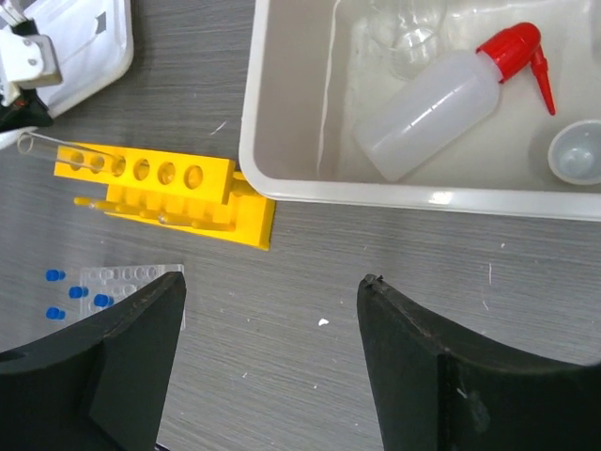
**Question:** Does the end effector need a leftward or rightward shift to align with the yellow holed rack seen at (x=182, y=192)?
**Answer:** left

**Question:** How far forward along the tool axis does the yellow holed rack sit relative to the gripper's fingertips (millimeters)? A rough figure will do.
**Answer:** about 177 millimetres

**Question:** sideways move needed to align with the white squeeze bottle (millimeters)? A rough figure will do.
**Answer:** right by 134 millimetres

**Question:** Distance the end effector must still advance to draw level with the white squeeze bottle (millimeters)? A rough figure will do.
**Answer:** about 189 millimetres

